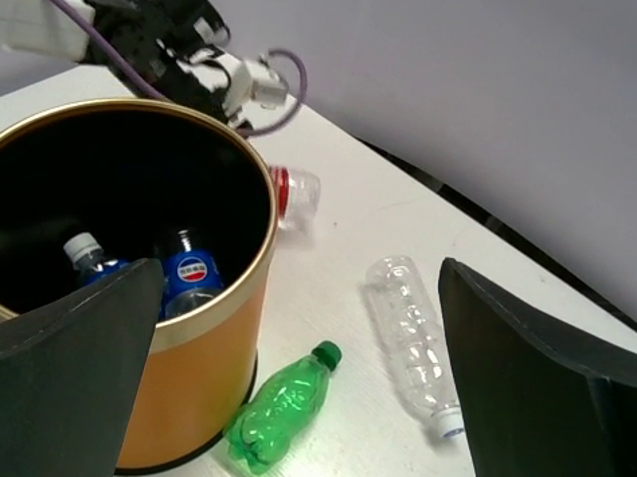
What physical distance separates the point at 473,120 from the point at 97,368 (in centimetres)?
72.2

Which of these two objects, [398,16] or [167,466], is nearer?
[167,466]

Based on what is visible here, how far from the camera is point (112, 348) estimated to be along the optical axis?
118mm

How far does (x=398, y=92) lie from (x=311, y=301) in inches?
14.23

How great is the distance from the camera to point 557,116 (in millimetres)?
671

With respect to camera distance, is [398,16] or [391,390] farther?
[398,16]

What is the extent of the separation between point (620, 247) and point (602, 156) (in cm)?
13.6

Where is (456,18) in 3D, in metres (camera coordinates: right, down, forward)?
(0.183, -0.293, 0.683)

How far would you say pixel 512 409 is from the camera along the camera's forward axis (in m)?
0.097

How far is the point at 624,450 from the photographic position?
2.43 inches

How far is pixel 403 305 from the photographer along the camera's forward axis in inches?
26.12

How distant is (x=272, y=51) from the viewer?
899mm

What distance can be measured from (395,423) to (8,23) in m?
0.523

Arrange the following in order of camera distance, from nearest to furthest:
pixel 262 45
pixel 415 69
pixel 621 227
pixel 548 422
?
pixel 548 422 → pixel 621 227 → pixel 415 69 → pixel 262 45

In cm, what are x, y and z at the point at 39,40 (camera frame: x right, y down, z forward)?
(-23.0, -16.3, 42.3)

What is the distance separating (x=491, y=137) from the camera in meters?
0.749

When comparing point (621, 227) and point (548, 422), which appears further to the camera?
point (621, 227)

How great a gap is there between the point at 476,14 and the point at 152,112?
44.7cm

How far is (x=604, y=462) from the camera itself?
2.61 inches

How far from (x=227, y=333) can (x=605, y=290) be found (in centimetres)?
60.7

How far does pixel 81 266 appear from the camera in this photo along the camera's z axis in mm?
502

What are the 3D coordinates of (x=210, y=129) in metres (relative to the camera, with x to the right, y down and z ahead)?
(-0.092, -0.093, 0.443)

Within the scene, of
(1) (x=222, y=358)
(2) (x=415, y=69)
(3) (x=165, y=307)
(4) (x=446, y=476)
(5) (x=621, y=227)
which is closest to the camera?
(1) (x=222, y=358)
